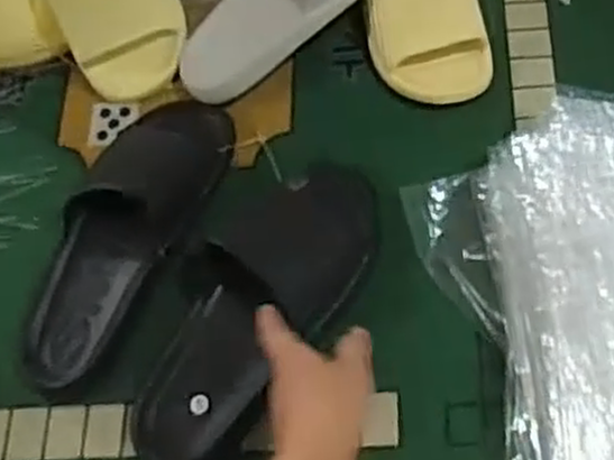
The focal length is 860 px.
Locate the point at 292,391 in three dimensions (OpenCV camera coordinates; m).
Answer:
(-0.007, 0.093, 0.514)

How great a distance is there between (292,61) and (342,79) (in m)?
0.049

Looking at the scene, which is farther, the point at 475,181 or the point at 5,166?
the point at 5,166

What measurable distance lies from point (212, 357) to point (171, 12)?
313mm

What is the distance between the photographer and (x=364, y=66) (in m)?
0.771

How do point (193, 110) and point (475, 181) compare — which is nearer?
point (475, 181)

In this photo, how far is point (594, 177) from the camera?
657 millimetres

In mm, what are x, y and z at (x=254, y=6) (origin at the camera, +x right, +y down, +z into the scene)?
(-48, -205, 787)

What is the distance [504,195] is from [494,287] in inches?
2.85

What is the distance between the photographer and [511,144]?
2.194 feet

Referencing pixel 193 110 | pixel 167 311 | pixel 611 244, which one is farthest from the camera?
pixel 193 110

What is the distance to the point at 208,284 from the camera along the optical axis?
27.53 inches

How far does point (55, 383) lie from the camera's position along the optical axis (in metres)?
0.703

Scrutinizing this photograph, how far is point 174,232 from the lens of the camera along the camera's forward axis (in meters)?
0.715

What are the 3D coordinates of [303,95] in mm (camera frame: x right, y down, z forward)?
(-3, -120, 771)

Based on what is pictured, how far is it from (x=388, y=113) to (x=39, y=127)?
1.036ft

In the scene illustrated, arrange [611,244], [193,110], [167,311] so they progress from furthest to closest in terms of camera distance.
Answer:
[193,110]
[167,311]
[611,244]

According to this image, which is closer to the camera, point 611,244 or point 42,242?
point 611,244

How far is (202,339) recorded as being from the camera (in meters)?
0.693

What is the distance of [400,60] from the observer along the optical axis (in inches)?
29.05

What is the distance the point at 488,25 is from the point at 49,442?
49.4 centimetres

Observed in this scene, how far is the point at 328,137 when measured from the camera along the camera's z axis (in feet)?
2.480

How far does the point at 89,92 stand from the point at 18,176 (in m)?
0.097
